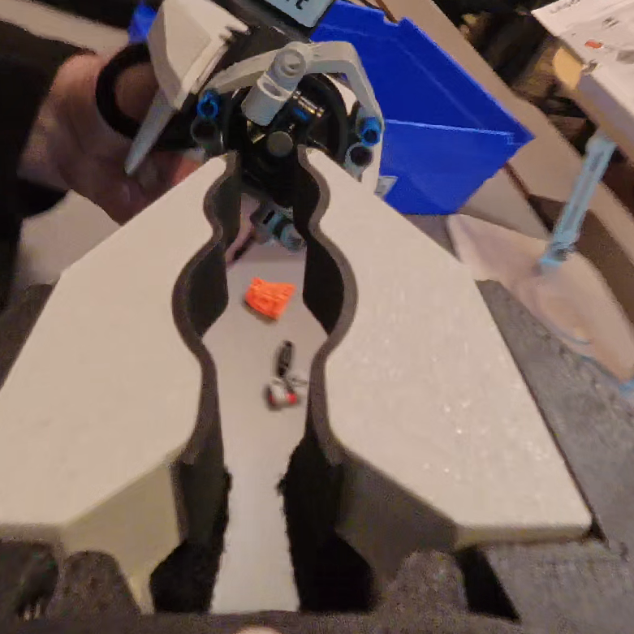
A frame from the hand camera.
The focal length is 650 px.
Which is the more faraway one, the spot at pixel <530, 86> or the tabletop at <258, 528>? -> the spot at pixel <530, 86>
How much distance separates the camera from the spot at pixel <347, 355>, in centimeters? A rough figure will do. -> approx. 8 centimeters
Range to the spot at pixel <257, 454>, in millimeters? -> approx. 355 millimeters
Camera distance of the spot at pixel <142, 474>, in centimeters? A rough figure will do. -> approx. 7 centimeters
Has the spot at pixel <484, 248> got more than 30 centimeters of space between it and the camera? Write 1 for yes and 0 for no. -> 1
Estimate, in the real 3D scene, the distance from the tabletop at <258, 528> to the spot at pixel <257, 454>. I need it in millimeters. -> approx. 39 millimeters
